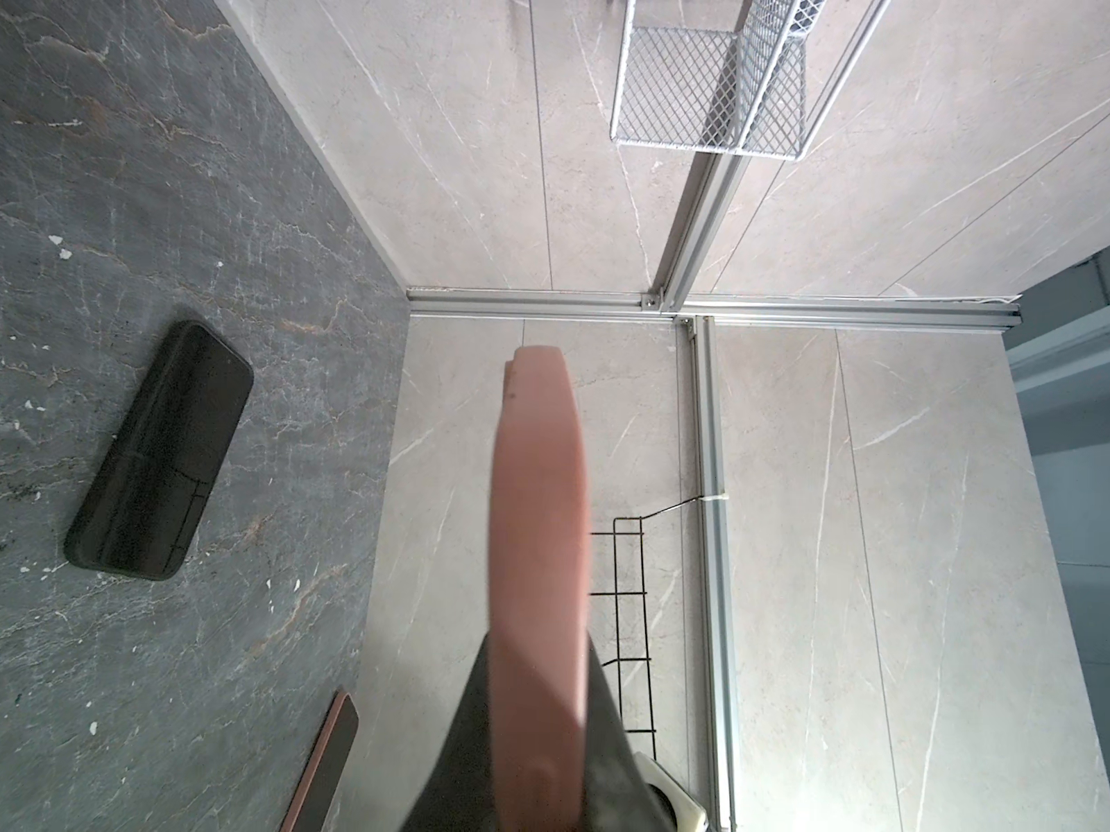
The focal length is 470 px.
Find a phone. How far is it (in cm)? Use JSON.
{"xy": [134, 527], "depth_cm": 27.7}
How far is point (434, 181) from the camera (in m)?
0.540
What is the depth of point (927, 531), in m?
0.657
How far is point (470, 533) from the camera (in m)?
0.704
